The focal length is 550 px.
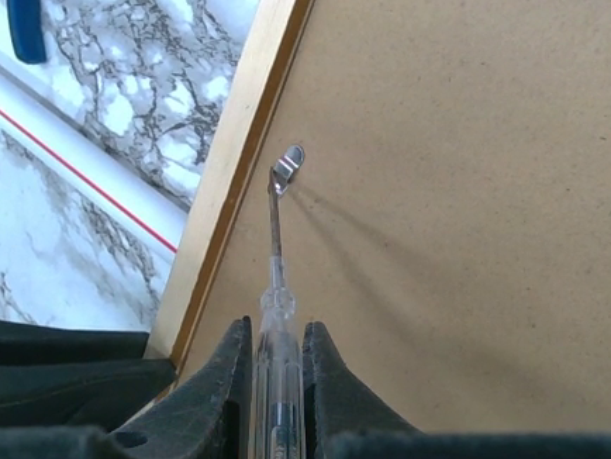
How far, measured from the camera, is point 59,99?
332 millimetres

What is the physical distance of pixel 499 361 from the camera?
17.3 cm

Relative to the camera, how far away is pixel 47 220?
341 mm

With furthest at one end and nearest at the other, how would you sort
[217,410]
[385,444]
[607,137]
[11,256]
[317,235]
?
[11,256], [317,235], [607,137], [217,410], [385,444]

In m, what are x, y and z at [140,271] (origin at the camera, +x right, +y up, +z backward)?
(-0.091, -0.023, -0.304)

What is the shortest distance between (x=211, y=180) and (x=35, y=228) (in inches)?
7.38

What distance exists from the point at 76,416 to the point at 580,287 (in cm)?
18.5

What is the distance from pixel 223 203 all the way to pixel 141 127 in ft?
0.37

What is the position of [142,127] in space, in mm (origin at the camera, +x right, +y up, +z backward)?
(-88, 55, -301)

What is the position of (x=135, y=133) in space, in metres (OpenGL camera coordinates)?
(-0.092, 0.052, -0.304)

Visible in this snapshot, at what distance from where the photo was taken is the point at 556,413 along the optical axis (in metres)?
0.17

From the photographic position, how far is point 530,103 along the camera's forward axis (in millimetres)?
161

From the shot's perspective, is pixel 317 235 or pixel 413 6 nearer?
pixel 413 6

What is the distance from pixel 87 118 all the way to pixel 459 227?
0.23m

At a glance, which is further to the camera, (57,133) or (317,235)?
(57,133)

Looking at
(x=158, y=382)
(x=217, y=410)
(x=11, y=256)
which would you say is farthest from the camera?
(x=11, y=256)

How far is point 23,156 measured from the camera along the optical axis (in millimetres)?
350

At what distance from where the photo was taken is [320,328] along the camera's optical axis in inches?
5.35

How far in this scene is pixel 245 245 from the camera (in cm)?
22.1

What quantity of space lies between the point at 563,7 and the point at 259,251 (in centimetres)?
13.0

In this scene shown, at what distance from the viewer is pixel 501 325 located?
0.563 ft

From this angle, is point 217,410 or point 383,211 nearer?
point 217,410

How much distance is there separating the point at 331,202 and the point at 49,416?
0.426ft
